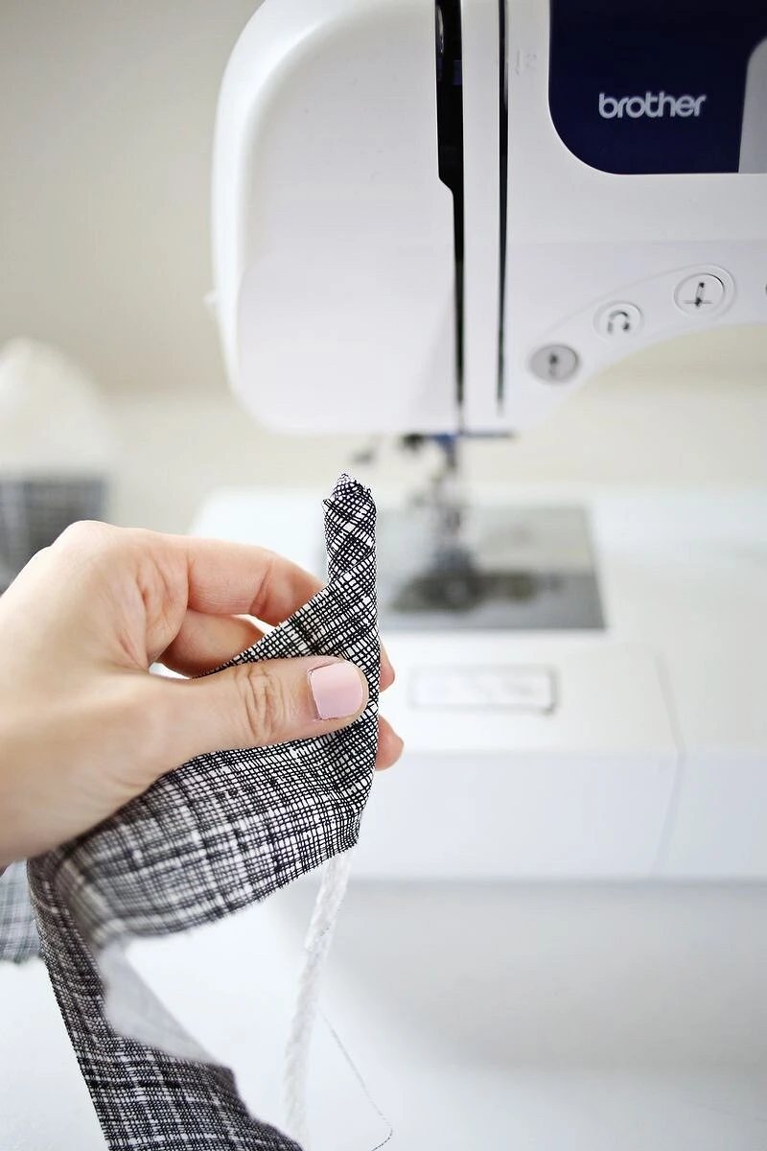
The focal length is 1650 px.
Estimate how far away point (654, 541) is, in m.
0.899
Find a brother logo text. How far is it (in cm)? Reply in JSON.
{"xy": [650, 105], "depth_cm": 66.8}
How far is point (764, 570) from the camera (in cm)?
86.7
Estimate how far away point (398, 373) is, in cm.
76.7
